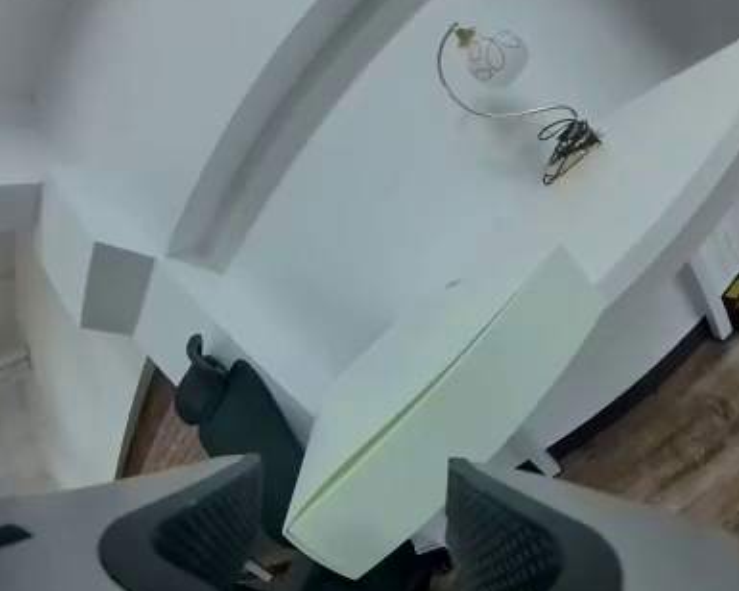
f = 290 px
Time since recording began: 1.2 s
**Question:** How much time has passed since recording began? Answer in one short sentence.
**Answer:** 1.2 s have passed since recording began.

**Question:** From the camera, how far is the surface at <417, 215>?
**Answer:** Approx. 78.6 centimetres

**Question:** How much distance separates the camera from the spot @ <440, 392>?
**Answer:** Approx. 14.6 centimetres

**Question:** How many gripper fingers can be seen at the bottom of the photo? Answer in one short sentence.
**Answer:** There are two gripper fingers.

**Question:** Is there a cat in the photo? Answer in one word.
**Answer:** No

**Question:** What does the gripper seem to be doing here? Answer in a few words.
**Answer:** Handling a pale, box-like object

